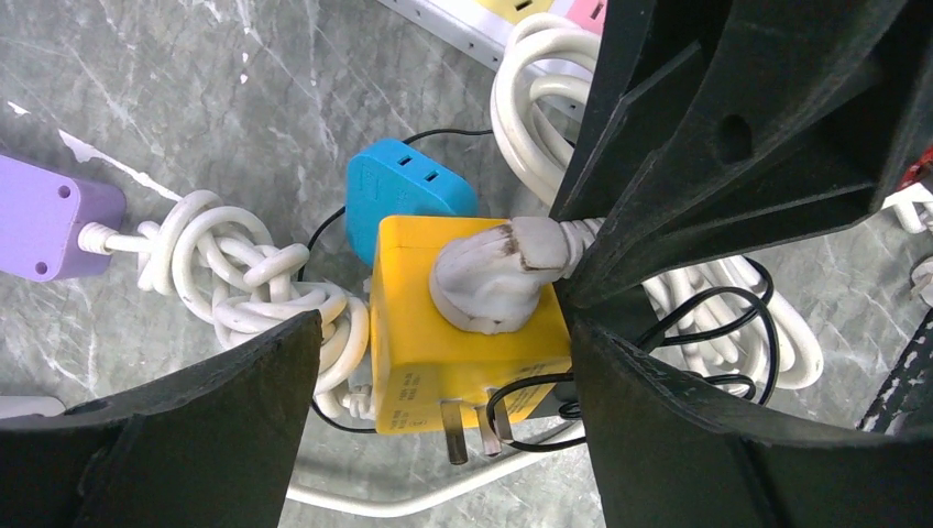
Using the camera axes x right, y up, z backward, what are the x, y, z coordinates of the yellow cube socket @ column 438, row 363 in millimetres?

(-8, -29, -141)

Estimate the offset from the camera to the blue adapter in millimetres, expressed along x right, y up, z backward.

(-25, 32, -183)

